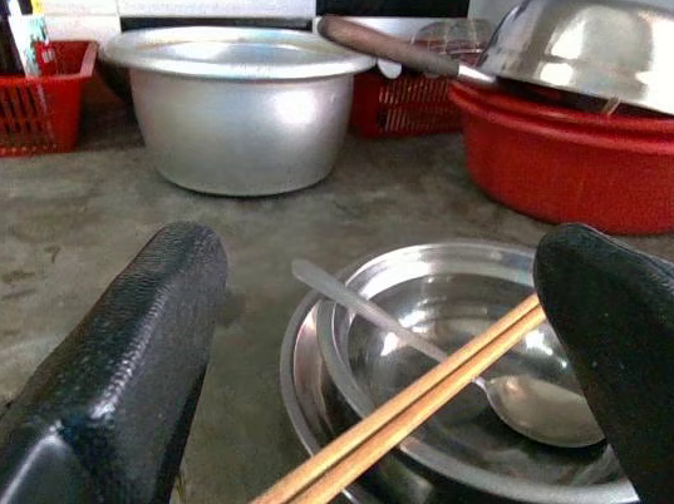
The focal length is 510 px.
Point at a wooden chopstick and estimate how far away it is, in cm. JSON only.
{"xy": [324, 475], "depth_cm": 14.6}
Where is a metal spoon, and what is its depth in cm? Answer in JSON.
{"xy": [546, 413], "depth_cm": 22.4}
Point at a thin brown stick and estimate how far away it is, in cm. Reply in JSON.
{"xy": [295, 482], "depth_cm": 14.2}
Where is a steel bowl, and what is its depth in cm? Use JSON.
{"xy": [242, 108], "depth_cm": 39.5}
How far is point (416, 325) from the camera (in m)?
0.27
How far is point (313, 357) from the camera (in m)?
0.23
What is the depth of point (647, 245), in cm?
40.0
